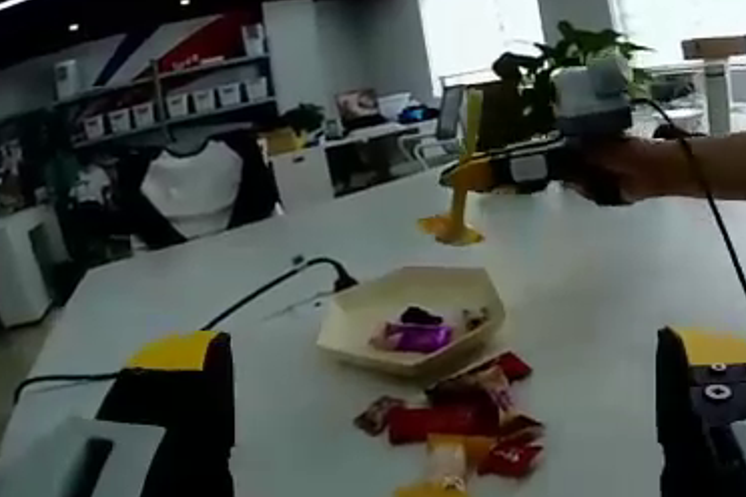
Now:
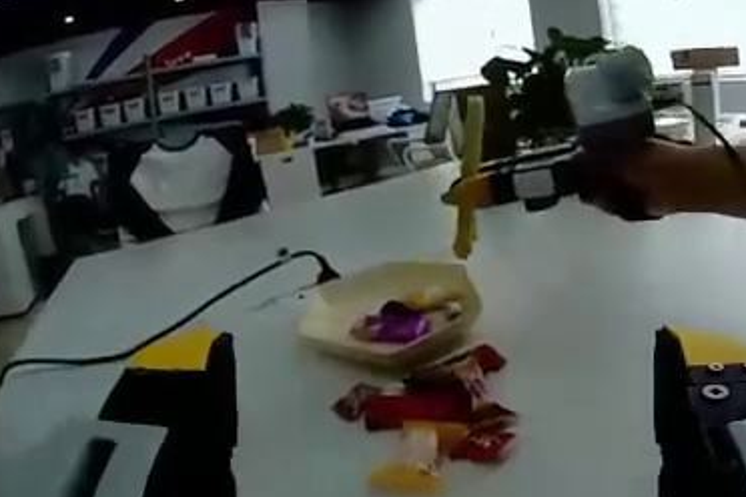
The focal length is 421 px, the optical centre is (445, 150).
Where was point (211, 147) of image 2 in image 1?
[221, 151]
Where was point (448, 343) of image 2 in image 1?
[471, 352]
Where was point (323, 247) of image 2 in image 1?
[339, 253]
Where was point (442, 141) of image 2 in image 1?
[453, 136]
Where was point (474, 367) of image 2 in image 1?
[499, 377]
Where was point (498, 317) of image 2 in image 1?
[521, 323]
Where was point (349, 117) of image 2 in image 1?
[359, 114]
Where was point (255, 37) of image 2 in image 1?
[262, 37]
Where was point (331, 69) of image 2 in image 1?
[340, 67]
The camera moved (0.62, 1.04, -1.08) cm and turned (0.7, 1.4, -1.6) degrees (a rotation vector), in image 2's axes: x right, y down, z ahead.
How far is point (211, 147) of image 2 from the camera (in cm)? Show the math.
In image 1: (221, 151)
Lens distortion: too large to triangulate
Depth ≈ 109.5 cm
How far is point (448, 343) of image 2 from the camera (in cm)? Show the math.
In image 1: (471, 352)
Lens distortion: too large to triangulate
Depth ≈ 38.6 cm
